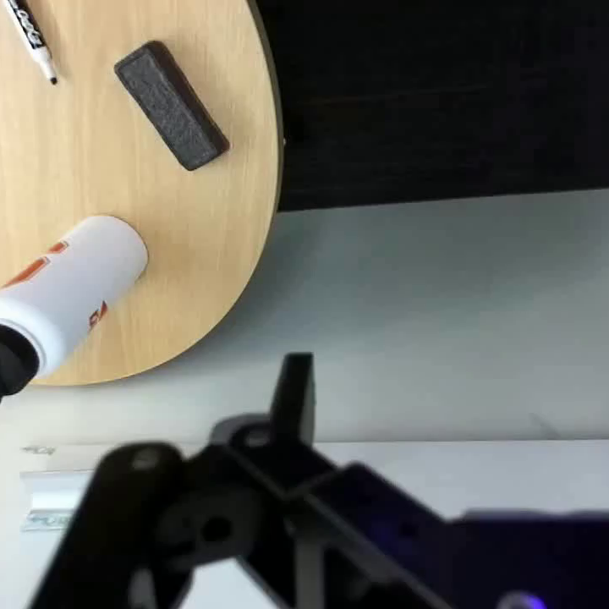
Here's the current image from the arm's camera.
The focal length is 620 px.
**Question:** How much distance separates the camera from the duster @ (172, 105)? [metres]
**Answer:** 0.624 metres.

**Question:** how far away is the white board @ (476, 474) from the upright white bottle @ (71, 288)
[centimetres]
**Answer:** 45.9 centimetres.

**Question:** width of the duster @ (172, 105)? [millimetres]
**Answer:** 55 millimetres.

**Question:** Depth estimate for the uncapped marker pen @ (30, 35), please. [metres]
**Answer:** 0.626 metres.

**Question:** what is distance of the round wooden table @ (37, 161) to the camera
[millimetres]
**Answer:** 700 millimetres.

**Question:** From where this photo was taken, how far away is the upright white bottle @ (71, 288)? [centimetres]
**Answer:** 63.4 centimetres.

